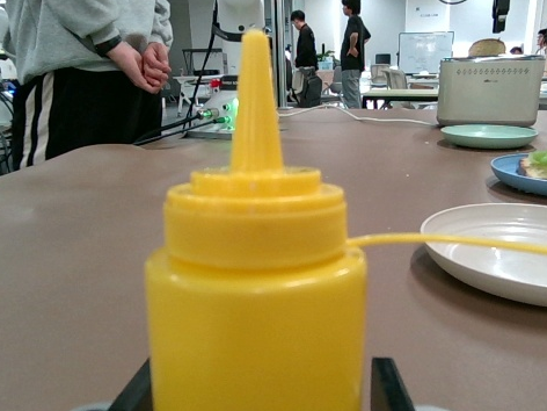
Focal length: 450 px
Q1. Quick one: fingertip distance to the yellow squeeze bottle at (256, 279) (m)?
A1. 0.077 m

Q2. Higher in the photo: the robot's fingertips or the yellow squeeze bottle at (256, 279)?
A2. the yellow squeeze bottle at (256, 279)

